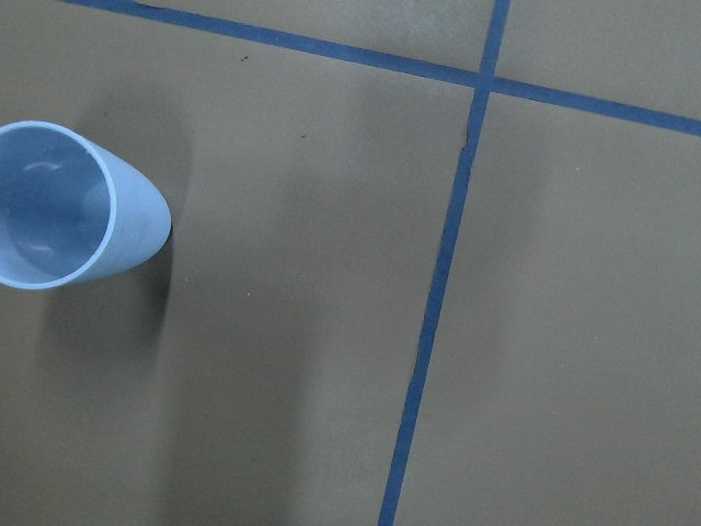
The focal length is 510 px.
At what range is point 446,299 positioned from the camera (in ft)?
1.10

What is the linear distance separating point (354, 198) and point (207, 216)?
0.322 ft

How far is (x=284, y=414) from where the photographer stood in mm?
337

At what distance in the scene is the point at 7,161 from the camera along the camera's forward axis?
0.25 metres

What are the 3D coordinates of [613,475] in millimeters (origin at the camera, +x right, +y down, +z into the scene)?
(174, 142, 335)

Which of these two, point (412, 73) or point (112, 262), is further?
point (412, 73)

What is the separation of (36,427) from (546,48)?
1.386ft

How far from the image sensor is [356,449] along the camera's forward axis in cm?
33.7

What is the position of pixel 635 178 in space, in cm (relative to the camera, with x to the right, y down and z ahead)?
(18.7, -5.5, 33.3)

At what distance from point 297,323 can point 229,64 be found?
17.8 cm

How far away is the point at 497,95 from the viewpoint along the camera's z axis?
13.12 inches

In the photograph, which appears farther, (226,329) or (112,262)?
(226,329)

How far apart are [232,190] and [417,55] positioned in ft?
0.50

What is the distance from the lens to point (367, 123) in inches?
13.17

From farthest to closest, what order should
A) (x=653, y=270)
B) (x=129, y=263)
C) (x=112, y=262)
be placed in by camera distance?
(x=653, y=270), (x=129, y=263), (x=112, y=262)

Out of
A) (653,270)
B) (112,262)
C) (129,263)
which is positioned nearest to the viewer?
(112,262)

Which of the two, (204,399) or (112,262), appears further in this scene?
(204,399)

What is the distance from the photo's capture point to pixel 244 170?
0.34m

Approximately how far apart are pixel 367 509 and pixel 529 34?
0.33 metres

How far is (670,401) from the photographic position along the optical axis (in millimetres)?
334

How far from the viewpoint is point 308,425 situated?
33.7 centimetres

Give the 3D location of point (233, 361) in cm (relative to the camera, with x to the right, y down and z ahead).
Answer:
(-7.9, 6.6, 33.7)

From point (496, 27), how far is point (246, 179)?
19.2cm
